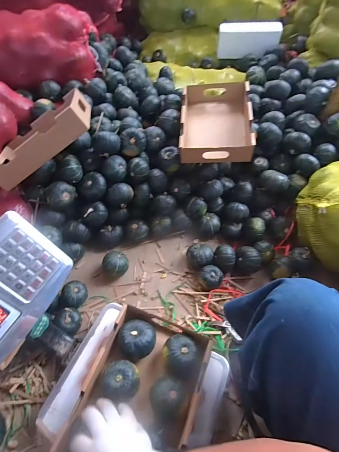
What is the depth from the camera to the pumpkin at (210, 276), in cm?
78.5
